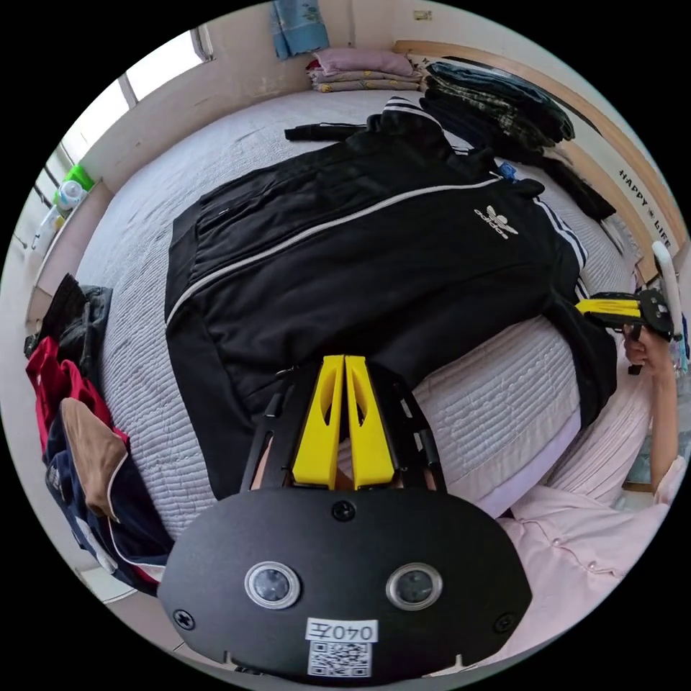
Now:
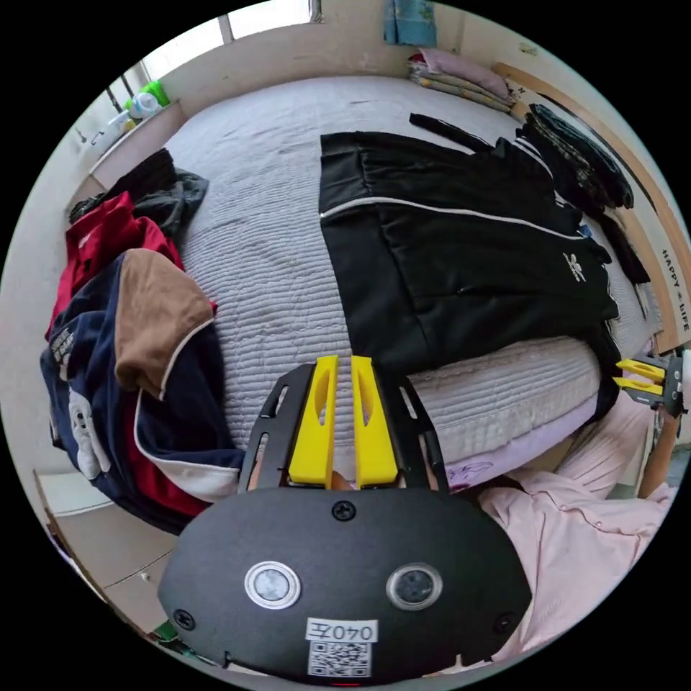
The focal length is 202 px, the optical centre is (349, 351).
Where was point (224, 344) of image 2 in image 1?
[142, 472]
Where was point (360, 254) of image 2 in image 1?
[196, 369]
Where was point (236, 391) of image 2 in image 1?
[162, 510]
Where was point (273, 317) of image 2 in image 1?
[159, 449]
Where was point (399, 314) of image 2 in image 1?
[236, 440]
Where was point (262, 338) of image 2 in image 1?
[160, 467]
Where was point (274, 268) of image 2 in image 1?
[150, 396]
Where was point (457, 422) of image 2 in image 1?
hidden
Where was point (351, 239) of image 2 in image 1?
[189, 351]
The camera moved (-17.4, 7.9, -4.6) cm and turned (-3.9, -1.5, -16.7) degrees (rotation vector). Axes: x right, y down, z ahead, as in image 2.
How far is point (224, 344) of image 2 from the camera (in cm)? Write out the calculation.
Same point in image 1: (142, 472)
Lens distortion: too large to triangulate
Estimated depth ~ 22.6 cm
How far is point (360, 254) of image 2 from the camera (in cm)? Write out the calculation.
Same point in image 1: (196, 369)
Lens distortion: too large to triangulate
Estimated depth ~ 23.5 cm
